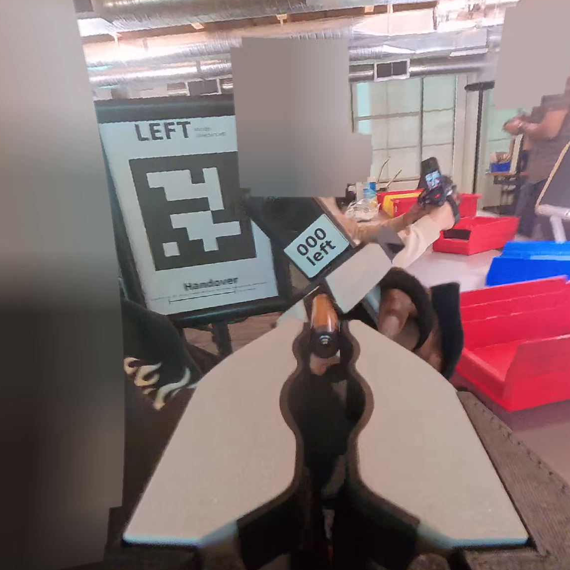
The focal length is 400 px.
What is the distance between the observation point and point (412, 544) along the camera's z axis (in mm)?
58

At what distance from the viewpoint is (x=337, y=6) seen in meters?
4.519

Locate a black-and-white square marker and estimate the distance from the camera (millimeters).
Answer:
[191,214], 626 millimeters

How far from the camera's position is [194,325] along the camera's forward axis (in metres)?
0.653

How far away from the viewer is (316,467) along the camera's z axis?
0.390 meters

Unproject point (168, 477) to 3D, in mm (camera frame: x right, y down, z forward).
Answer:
(-21, 36, 71)

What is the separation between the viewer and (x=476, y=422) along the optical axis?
79 millimetres

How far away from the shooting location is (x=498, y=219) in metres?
1.530

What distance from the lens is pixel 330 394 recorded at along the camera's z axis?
350 millimetres

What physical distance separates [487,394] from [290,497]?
516mm

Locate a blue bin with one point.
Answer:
(562, 266)

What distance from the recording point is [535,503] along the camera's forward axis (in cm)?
6.0

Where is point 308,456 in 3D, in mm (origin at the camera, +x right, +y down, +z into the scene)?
(24, 174, 376)
